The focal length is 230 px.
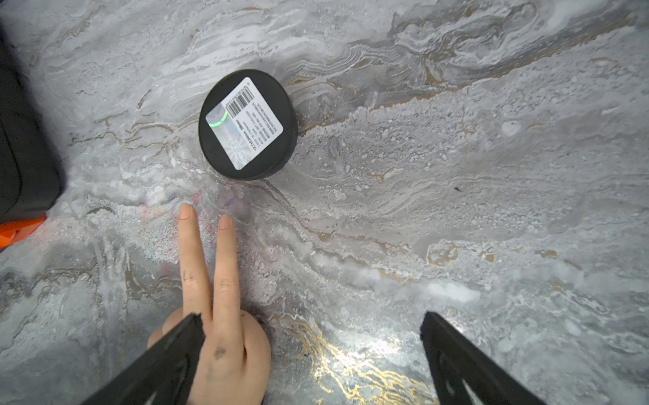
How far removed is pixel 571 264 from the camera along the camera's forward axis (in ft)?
0.500

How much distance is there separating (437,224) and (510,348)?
0.091 m

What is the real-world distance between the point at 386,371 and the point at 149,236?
241mm

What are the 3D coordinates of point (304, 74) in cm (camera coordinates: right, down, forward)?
(-0.9, -10.0, 19.7)

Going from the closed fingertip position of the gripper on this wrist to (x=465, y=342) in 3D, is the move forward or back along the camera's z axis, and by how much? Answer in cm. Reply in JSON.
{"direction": "back", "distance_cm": 2.1}

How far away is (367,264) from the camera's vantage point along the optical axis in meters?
0.180

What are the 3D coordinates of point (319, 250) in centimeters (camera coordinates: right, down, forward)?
(0.4, 4.1, 18.9)

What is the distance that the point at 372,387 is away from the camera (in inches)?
6.92

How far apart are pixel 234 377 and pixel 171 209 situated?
0.486 feet

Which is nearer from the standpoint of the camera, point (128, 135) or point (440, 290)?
point (440, 290)

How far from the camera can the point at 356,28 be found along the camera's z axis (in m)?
0.189

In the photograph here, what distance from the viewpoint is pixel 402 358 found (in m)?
0.172

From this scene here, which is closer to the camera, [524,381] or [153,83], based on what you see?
[524,381]

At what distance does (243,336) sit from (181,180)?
0.145 metres

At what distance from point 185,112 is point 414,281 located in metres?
0.248

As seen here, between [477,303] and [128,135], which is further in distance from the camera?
[128,135]

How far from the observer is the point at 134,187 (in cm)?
23.0

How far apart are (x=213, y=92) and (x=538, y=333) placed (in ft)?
0.964

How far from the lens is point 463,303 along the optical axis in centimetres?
16.5

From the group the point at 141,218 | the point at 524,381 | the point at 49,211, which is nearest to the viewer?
the point at 524,381

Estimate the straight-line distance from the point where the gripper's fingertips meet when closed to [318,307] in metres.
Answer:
0.098

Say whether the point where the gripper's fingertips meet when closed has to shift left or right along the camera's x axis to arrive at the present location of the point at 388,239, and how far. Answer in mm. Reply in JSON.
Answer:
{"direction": "right", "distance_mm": 57}

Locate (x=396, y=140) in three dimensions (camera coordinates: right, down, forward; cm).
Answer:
(6.4, -4.2, 17.9)

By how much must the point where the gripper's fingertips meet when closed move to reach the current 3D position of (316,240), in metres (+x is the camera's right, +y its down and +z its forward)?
(0.001, -0.018, 0.094)

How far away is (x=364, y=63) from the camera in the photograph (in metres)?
0.186

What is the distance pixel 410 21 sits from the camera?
180mm

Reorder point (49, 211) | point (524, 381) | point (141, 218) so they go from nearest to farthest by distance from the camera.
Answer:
point (524, 381) → point (141, 218) → point (49, 211)
